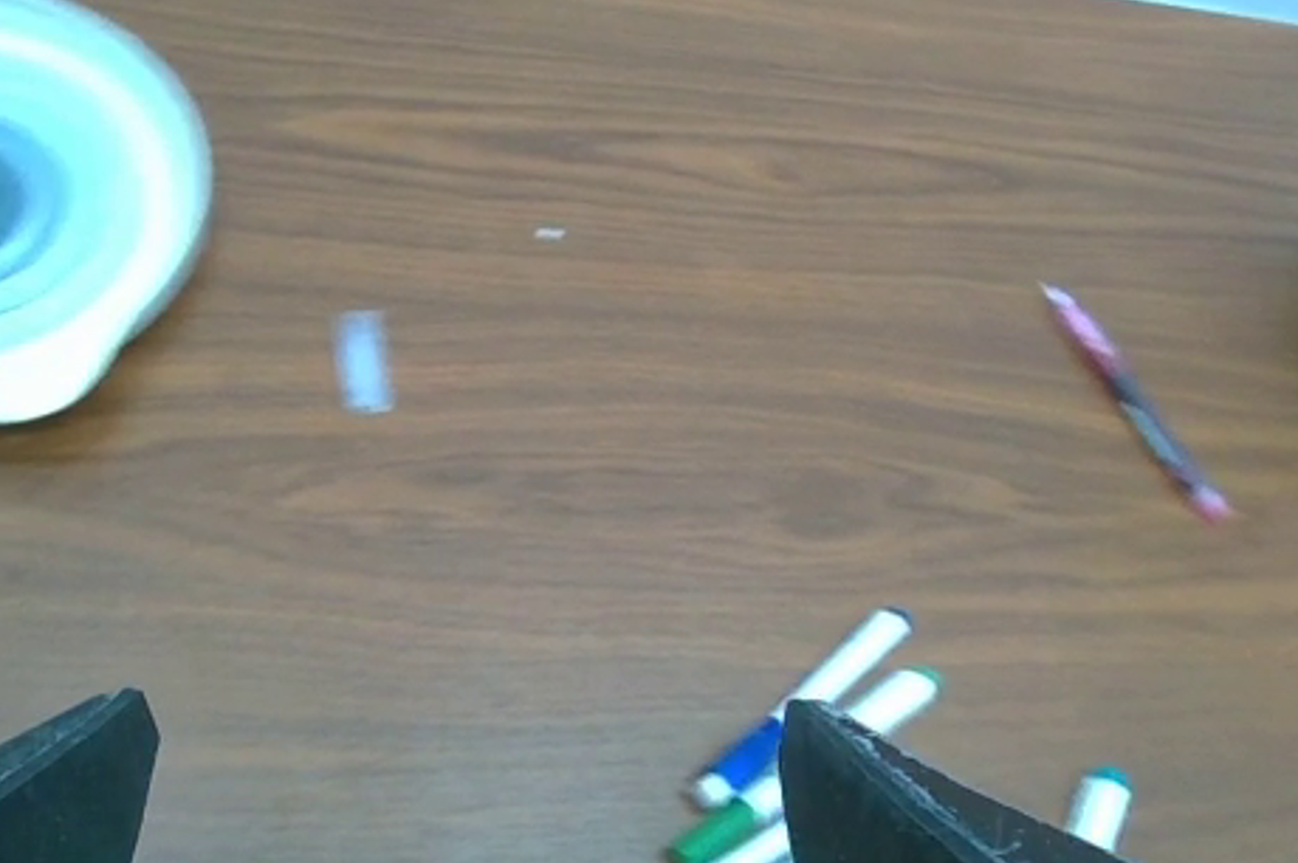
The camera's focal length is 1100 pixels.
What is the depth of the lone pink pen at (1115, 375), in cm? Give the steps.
True span ≈ 12.6 cm
Edges: (1053, 289), (1218, 517)
Apparent span = √((1218 − 1053)² + (517 − 289)²) = 281 px
Depth = focal length × true span / apparent span = 1100 × 12.6 / 281 = 49.3 cm
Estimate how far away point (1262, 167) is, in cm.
58.3
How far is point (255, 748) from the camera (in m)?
0.352
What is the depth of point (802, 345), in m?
0.467
